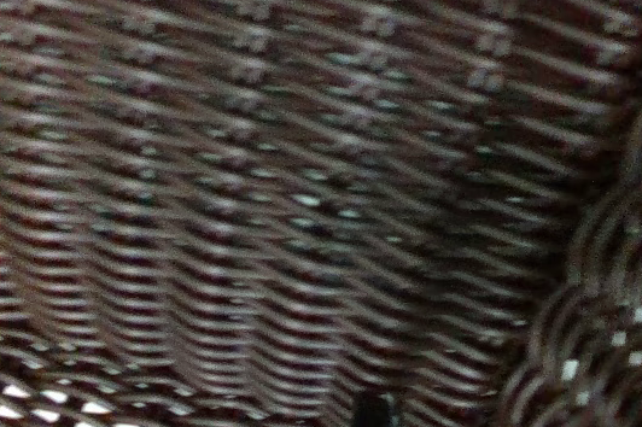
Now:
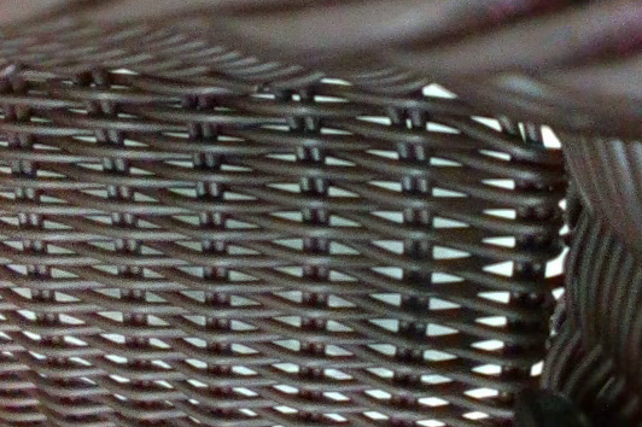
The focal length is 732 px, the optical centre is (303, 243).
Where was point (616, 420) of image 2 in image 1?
moved
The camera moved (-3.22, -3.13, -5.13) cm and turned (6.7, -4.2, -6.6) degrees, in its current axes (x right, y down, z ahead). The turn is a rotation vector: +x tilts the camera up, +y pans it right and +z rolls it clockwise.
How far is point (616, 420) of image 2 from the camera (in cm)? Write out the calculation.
Same point in image 1: it moved, so can't triangulate
Estimated depth: about 12.2 cm
